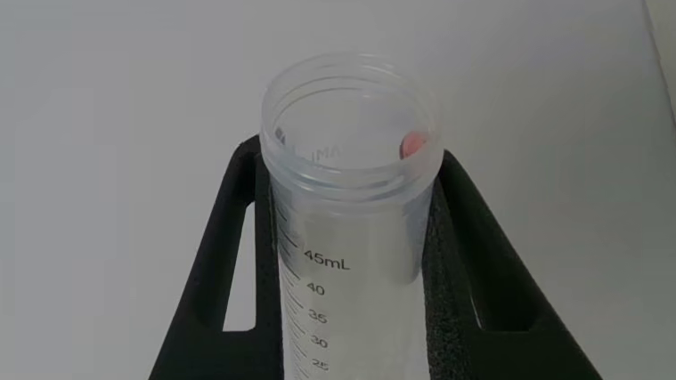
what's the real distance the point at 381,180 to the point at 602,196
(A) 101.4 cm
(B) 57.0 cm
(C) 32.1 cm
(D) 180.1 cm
(C)
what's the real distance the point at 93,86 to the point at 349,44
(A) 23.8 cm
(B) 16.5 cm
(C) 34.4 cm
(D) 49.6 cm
(B)
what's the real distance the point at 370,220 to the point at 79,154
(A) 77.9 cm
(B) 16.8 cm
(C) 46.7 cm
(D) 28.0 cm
(D)
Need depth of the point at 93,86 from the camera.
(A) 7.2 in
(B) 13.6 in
(B)
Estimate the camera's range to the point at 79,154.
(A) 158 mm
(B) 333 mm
(B)
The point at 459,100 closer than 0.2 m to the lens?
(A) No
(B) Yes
(A)
